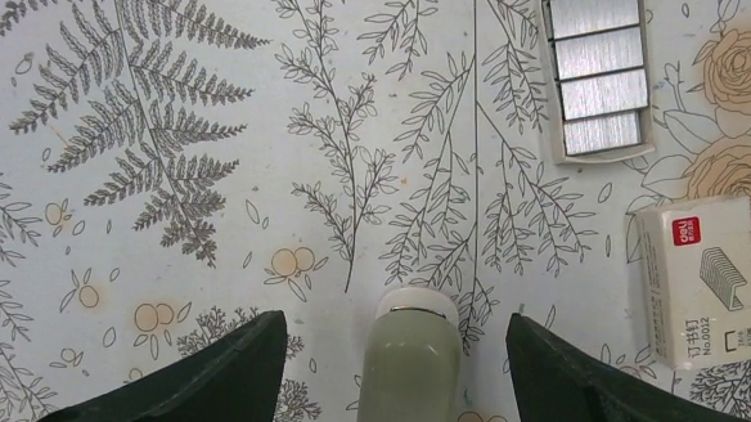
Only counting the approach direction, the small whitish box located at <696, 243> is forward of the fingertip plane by 2.6 centimetres.
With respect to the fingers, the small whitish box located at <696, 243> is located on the right.
